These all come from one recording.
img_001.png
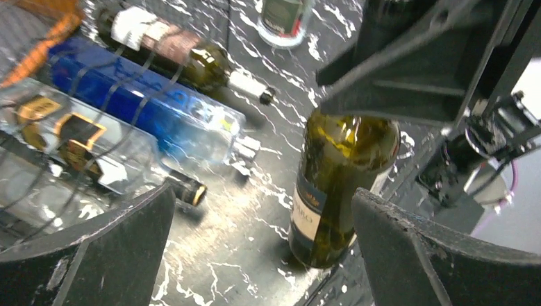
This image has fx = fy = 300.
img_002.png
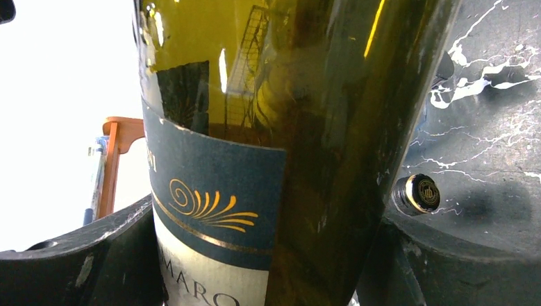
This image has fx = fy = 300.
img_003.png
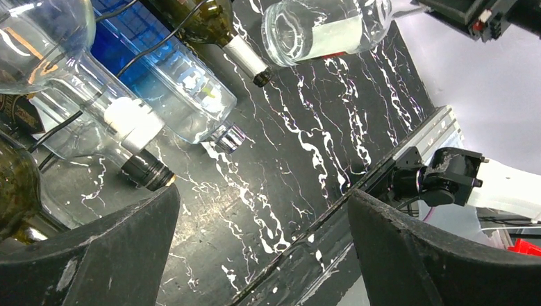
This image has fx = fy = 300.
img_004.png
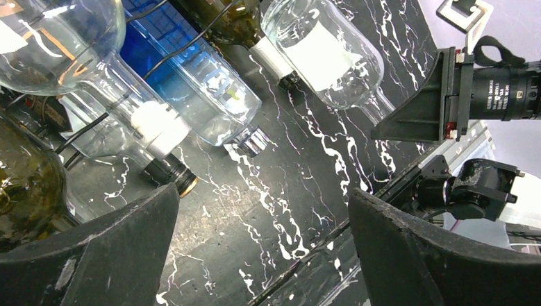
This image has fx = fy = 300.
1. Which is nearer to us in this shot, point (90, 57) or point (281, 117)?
Closer: point (90, 57)
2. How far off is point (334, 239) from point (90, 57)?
Just about 39.9 cm.
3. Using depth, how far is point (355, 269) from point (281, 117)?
Straight line: 26.6 cm.
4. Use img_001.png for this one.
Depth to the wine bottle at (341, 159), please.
It's about 21.4 cm away.
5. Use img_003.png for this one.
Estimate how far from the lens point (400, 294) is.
I'd say 8.9 cm.
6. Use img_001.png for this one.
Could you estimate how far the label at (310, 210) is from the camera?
It's 26.8 cm away.
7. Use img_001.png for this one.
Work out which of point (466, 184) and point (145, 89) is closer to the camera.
point (145, 89)
